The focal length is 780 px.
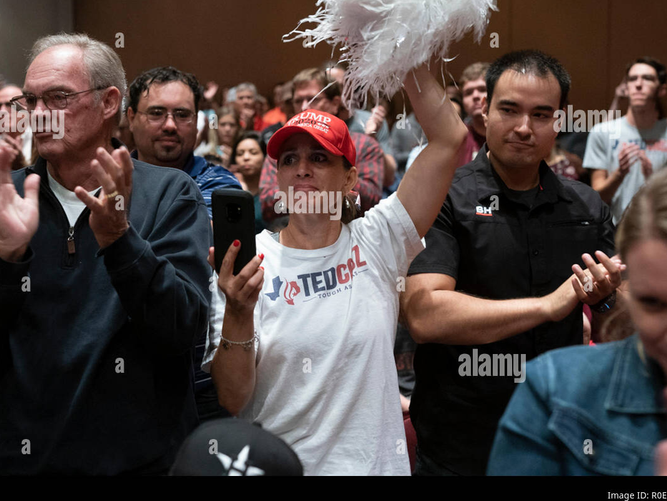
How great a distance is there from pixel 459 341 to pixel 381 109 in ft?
10.1

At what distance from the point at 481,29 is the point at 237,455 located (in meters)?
1.13

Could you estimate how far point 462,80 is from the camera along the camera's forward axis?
438 centimetres

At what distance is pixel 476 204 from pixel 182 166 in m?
1.24

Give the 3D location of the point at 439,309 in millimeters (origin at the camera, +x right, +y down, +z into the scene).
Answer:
(247, 138, 1836)

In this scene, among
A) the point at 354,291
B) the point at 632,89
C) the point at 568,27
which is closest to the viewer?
the point at 354,291

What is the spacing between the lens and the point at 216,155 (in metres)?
5.39

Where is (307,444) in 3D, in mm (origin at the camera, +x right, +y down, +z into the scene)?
(-54, 404, 1644)

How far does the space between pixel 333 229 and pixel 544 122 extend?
658 millimetres

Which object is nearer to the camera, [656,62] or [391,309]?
[391,309]

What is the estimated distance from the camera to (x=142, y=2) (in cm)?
802

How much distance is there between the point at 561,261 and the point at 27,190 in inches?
50.3

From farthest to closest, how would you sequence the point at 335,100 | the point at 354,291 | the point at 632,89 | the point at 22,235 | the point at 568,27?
the point at 568,27
the point at 632,89
the point at 335,100
the point at 354,291
the point at 22,235

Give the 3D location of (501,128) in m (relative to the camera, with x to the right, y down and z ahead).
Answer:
(0.44, -0.32, 2.05)

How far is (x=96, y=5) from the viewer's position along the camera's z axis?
805cm

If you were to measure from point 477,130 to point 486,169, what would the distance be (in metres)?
1.71

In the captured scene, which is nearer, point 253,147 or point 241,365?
point 241,365

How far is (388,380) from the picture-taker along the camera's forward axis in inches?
67.5

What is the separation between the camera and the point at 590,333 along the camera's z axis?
217 centimetres

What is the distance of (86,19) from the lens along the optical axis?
809cm

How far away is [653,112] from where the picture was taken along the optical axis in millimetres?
4281

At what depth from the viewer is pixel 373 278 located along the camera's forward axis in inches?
70.1

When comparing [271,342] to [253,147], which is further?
[253,147]
